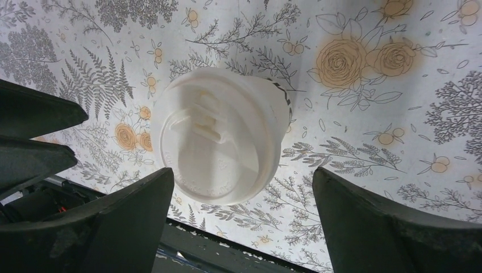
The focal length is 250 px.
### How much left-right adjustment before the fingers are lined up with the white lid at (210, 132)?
Best guess: 0.7 inches to the left.

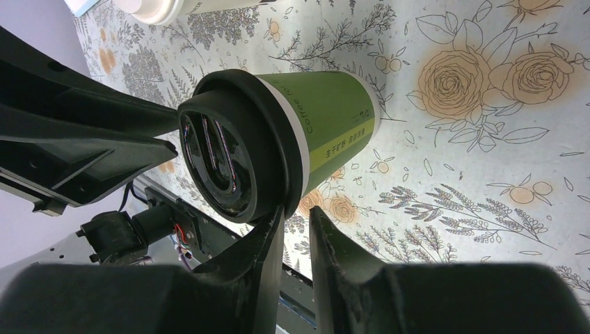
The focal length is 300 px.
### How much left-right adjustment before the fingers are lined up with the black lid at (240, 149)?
Best guess: 1.0 inches to the left.

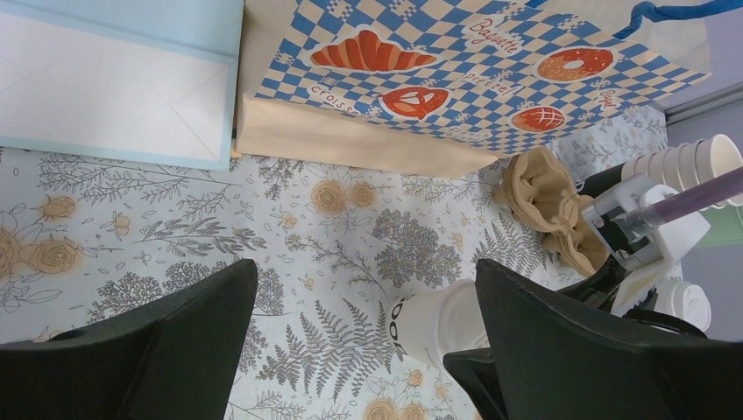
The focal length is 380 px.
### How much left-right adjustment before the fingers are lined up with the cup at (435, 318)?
Best guess: 2.1 inches to the right.

